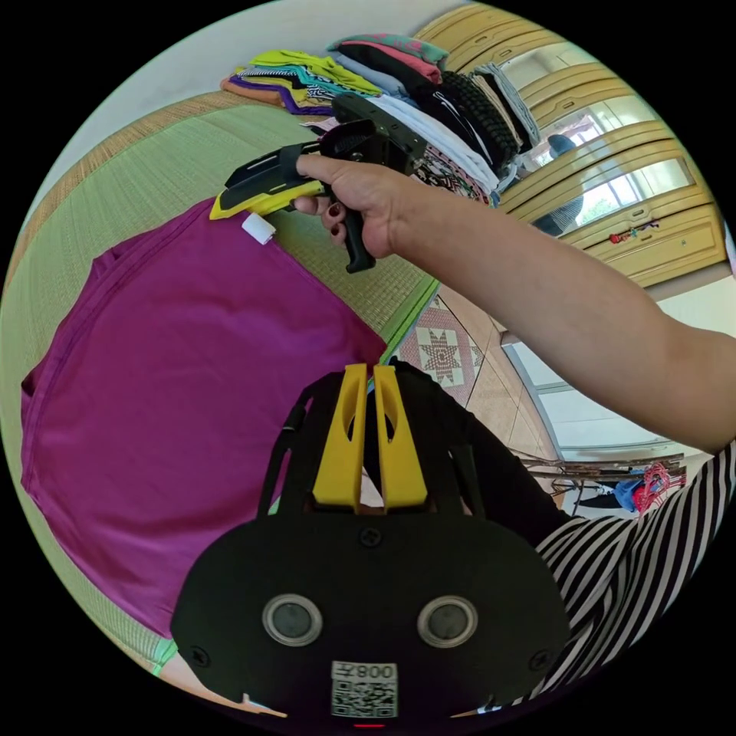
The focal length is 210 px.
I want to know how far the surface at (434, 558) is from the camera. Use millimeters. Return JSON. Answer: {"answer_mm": 41}
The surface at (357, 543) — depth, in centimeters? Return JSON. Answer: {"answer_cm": 4.5}
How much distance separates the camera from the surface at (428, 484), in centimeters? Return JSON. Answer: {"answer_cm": 6.5}
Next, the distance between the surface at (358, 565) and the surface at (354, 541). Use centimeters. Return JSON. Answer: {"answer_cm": 0.7}
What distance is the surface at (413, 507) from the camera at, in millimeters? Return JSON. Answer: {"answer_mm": 61}
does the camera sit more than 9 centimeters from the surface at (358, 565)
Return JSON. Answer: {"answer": false}
